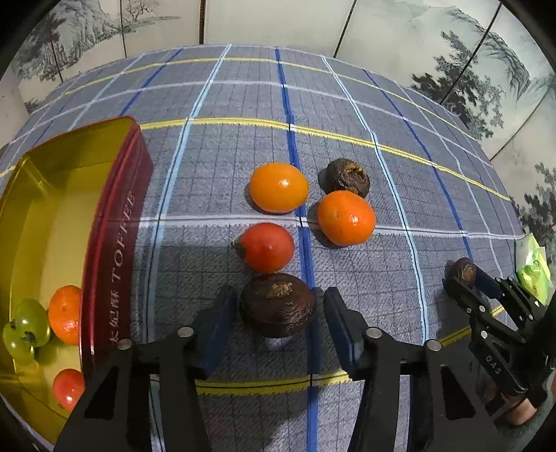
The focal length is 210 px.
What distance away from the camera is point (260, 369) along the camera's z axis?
106 mm

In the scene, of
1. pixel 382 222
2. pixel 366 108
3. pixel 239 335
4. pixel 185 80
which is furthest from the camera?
pixel 366 108

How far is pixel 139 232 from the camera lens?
129 mm

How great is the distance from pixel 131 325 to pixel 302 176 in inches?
5.94

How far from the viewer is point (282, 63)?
28.7cm

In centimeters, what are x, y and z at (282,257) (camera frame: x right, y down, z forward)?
(0.2, 1.3, 11.9)

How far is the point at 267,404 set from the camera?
0.319 feet

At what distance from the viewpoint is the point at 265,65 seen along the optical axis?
27.1 cm

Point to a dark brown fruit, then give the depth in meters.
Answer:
(277, 304), 0.101 meters

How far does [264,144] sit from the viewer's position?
0.181 metres

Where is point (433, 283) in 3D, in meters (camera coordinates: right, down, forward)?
(0.141, 0.044, 0.153)

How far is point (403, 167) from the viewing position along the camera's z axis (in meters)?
0.211

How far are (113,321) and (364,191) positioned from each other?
19.2 centimetres

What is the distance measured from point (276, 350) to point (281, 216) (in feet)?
0.297

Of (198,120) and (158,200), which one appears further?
(198,120)

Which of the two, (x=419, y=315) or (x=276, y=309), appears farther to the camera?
(x=419, y=315)

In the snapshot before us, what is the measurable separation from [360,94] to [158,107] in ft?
0.990

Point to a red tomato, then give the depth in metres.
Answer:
(267,247), 0.114 metres

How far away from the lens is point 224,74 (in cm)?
23.9
